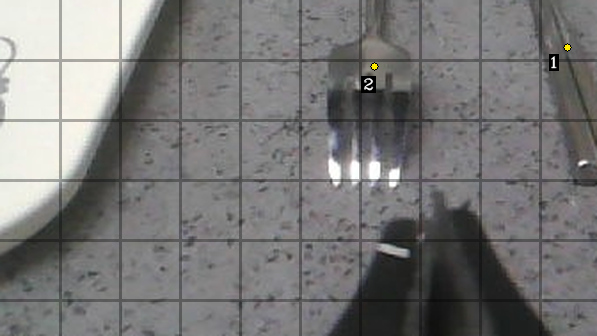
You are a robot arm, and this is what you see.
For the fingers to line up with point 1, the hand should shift 0.042 m to the right.
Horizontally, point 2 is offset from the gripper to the left.
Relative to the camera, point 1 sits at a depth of 0.274 m.
